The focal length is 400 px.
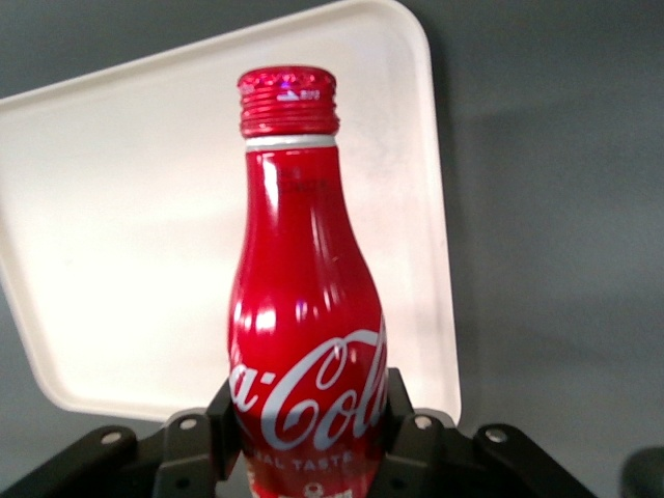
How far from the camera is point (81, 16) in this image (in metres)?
0.27

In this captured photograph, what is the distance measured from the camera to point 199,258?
28.0cm

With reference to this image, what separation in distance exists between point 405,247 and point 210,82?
0.519 ft

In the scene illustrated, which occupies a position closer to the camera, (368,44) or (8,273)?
(368,44)

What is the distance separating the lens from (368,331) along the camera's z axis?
113mm

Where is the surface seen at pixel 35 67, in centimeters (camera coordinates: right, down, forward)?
(-21.8, -13.2, 28.8)

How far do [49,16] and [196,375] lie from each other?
0.902ft

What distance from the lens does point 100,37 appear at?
266mm

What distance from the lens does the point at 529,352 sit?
8.97 inches

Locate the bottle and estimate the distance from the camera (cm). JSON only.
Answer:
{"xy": [305, 312], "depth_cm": 10.5}

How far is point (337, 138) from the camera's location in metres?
0.23

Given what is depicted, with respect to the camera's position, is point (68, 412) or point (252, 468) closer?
point (252, 468)

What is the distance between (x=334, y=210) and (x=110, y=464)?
8.3 centimetres

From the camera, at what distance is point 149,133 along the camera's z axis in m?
0.27

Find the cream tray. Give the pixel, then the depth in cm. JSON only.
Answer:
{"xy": [126, 228], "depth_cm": 29.5}

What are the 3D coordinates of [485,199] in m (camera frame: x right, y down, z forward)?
(0.081, -0.027, 0.217)

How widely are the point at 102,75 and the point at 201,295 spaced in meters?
0.17

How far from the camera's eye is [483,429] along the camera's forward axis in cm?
10.3

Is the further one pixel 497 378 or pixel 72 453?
pixel 497 378
